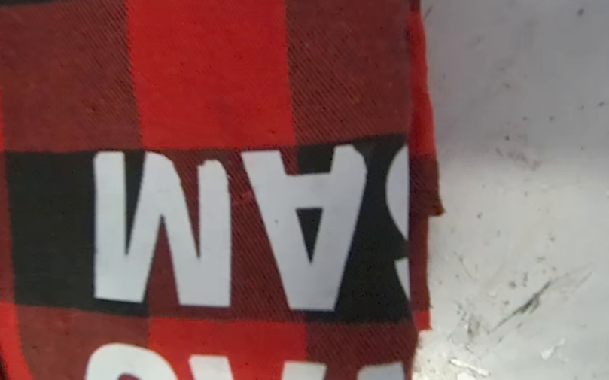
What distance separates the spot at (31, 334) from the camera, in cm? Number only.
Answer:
14.1
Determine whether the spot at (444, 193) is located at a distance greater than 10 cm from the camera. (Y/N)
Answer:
Y
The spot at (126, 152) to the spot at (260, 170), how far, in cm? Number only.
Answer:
3.7
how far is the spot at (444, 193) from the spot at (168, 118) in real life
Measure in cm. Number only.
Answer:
9.2
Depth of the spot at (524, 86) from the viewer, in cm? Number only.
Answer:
16.0
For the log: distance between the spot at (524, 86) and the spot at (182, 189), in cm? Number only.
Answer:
10.5
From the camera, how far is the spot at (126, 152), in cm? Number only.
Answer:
12.9
